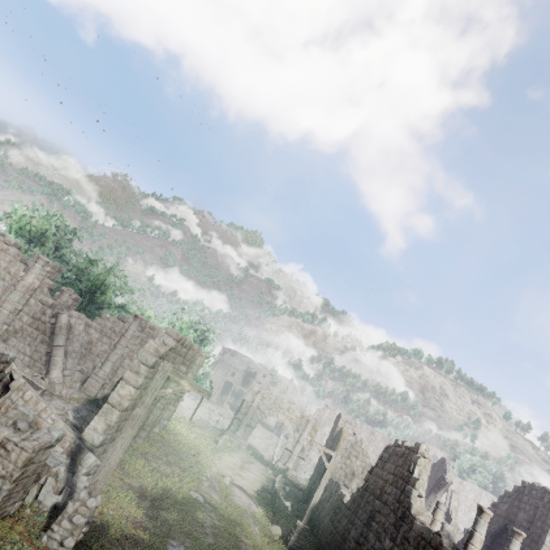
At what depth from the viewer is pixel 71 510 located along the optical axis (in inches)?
381

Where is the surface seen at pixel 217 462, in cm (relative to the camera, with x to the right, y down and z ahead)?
(-383, 1213, 2700)

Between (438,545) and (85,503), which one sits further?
(438,545)

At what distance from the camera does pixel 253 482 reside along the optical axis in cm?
2805

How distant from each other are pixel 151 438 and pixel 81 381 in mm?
7242

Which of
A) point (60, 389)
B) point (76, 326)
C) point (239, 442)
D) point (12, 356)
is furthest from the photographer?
point (239, 442)

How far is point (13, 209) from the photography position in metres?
36.3

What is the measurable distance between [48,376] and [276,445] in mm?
36474

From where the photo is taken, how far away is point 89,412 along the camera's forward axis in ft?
73.6

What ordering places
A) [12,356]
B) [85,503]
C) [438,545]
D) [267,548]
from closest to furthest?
[85,503] → [438,545] → [12,356] → [267,548]

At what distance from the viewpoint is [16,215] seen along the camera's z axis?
36.8 meters

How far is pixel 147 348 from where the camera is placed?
1686 centimetres

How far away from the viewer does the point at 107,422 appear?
15584 mm

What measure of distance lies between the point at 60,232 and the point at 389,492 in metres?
37.0

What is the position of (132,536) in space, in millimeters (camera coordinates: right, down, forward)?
(-4207, 7660, 12109)

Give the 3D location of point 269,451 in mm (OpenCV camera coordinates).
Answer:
(-843, 21364, 50651)

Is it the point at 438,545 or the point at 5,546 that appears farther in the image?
the point at 438,545

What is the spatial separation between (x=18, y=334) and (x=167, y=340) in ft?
36.6

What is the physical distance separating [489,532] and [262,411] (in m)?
21.0

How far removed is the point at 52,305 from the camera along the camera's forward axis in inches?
940

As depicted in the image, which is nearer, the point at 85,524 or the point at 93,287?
the point at 85,524

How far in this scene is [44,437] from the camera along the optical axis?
951 cm

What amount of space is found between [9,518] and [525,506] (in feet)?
89.3
